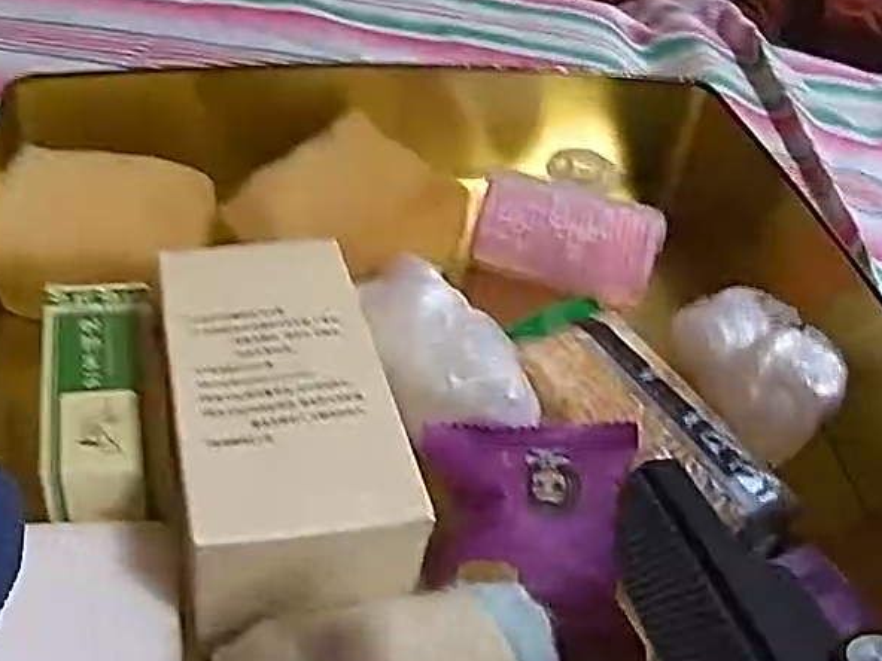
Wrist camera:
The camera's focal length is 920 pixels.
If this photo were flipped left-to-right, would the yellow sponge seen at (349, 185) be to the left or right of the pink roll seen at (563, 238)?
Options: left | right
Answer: right
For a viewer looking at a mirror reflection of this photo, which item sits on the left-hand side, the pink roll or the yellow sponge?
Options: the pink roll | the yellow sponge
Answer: the pink roll
